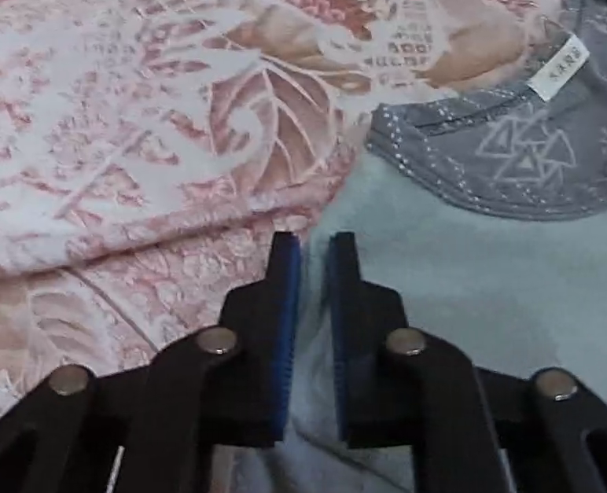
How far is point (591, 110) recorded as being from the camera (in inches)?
6.34

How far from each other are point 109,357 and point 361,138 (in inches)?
4.20

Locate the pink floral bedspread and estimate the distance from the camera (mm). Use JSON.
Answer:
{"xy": [32, 75], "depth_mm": 155}

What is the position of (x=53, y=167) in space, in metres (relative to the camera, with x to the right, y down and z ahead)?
(-0.084, -0.022, 0.145)

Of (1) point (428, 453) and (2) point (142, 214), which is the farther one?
(2) point (142, 214)

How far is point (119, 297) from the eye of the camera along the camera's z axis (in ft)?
0.45

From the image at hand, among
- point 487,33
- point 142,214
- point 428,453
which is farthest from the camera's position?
point 487,33

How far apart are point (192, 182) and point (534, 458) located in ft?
0.39

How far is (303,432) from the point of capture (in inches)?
4.65

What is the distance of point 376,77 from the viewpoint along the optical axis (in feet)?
0.54

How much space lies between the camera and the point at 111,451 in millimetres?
79

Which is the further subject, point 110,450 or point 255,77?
point 255,77

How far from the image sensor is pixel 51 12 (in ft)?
0.54

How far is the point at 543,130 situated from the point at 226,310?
127 millimetres

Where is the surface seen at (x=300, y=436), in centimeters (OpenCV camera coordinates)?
(-0.1, 5.0, 11.8)

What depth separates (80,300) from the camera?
136 mm

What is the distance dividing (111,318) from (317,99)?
99 millimetres

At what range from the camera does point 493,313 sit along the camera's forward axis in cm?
12.9
